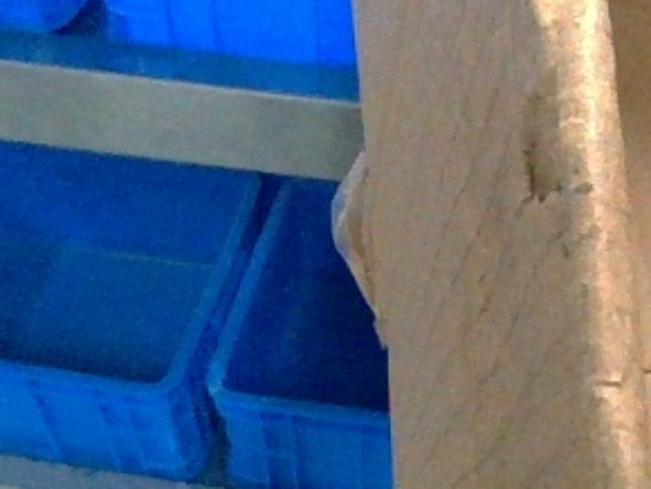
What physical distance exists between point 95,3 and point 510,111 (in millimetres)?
614

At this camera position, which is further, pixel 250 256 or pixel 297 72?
pixel 250 256

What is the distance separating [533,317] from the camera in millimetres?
76

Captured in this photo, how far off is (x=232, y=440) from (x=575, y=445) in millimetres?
834

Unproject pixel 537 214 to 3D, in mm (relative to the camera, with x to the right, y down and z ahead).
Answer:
(17, -2, 73)

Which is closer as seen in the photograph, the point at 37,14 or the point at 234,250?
the point at 37,14

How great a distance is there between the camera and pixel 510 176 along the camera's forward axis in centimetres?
8.1

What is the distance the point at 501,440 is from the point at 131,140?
0.57 metres

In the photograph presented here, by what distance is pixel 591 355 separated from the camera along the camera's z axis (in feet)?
0.21

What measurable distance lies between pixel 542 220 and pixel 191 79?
0.54 metres

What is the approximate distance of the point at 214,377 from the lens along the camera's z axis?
2.782ft

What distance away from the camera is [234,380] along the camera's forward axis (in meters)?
0.88

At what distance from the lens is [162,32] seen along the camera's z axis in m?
0.62

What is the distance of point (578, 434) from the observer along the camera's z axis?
0.216 feet

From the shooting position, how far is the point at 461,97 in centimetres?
10.2

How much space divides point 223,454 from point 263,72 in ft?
1.57

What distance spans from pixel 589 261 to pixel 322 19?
531 mm

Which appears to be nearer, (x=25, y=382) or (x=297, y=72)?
(x=297, y=72)

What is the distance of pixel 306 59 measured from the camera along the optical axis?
599 millimetres

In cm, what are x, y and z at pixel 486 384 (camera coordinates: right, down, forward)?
(1.7, 1.5, 9.5)

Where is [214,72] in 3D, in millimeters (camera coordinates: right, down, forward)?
(-68, -107, 600)
